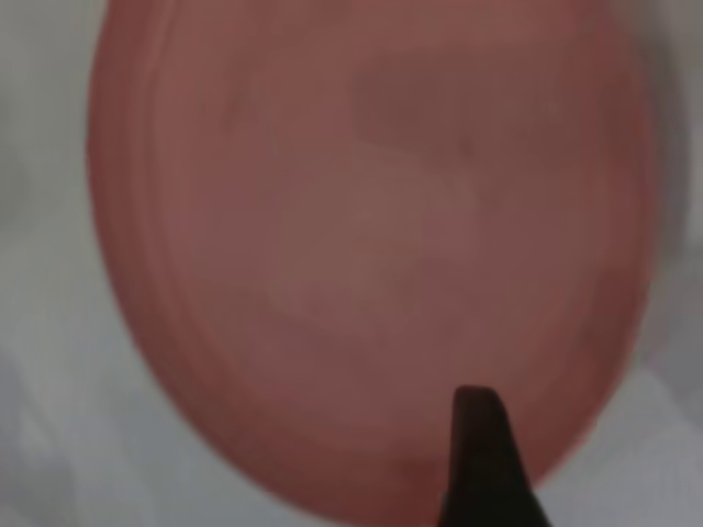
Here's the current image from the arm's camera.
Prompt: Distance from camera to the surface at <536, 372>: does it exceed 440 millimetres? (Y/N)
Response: N

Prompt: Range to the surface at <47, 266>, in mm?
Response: Close to 336 millimetres.

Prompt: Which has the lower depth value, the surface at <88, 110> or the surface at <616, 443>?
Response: The surface at <616, 443> is nearer the lens.

